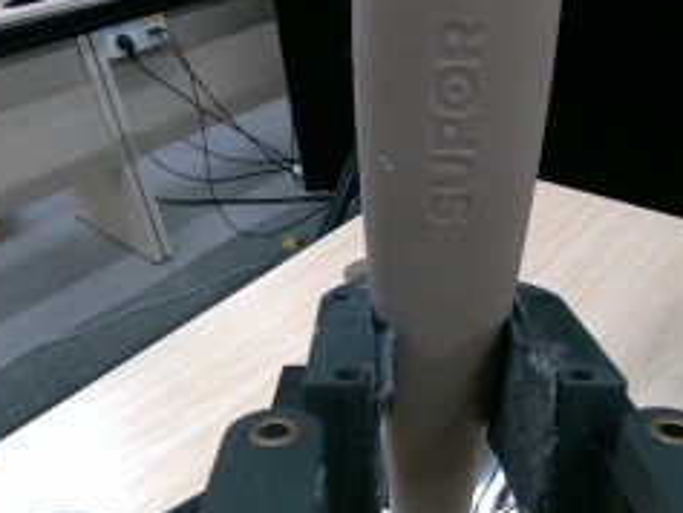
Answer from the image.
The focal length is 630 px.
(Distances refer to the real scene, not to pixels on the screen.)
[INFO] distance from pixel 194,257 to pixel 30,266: 0.51m
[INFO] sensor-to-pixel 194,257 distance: 1.89m
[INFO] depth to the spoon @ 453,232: 0.08m
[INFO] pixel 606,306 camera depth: 0.52m
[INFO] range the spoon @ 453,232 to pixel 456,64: 0.02m
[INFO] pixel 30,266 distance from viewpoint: 1.96m
